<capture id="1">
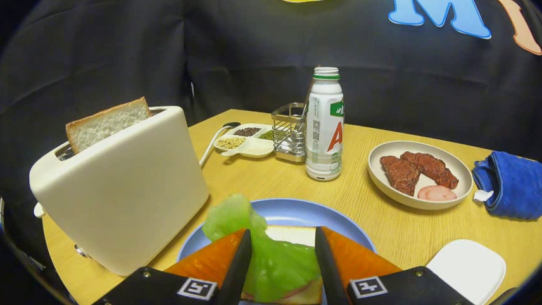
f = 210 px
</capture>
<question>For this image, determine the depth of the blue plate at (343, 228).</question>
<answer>8.6 inches.</answer>
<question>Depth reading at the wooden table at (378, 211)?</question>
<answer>10.6 inches.</answer>
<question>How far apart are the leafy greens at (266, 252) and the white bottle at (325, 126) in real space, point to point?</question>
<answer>9.3 inches.</answer>
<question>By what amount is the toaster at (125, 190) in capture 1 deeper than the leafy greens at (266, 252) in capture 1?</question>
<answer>1.7 inches.</answer>
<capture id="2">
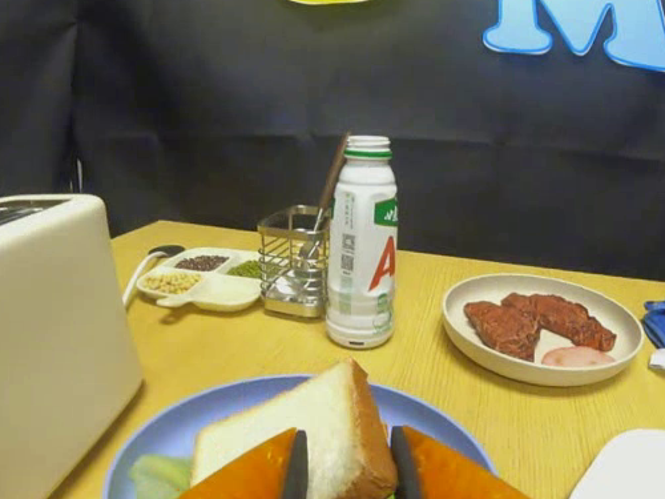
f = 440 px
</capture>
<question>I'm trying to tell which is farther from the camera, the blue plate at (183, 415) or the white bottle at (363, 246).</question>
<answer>The white bottle.</answer>
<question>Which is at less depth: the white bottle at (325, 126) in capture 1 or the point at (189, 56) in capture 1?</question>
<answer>The white bottle at (325, 126) in capture 1.</answer>
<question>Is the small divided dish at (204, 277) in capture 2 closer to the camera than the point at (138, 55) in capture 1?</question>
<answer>Yes.</answer>
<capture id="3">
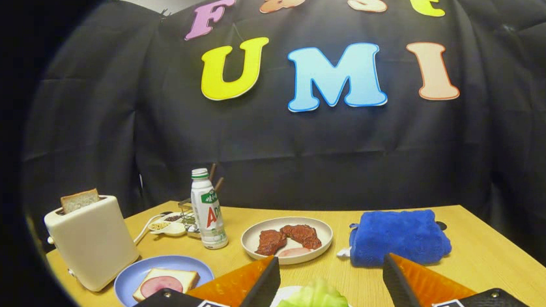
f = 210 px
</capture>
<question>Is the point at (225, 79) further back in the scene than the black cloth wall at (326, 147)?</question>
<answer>Yes.</answer>
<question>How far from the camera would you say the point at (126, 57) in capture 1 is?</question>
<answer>24.5 inches.</answer>
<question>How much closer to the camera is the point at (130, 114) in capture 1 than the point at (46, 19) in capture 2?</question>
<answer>19.0 inches.</answer>
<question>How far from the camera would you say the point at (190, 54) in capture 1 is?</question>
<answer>33.4 inches.</answer>
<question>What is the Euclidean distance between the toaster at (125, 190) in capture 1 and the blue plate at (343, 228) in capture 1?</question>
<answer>9.6 inches.</answer>
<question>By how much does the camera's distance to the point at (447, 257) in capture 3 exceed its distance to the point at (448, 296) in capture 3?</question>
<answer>8.2 inches.</answer>
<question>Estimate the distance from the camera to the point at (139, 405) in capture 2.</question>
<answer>11.6 inches.</answer>
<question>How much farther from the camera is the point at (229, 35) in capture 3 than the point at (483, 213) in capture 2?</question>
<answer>7.4 inches.</answer>
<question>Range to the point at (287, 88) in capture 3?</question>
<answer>31.3 inches.</answer>
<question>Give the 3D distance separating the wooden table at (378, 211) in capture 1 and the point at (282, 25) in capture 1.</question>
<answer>27.9 inches.</answer>
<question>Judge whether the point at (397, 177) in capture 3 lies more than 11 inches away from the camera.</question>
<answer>Yes.</answer>
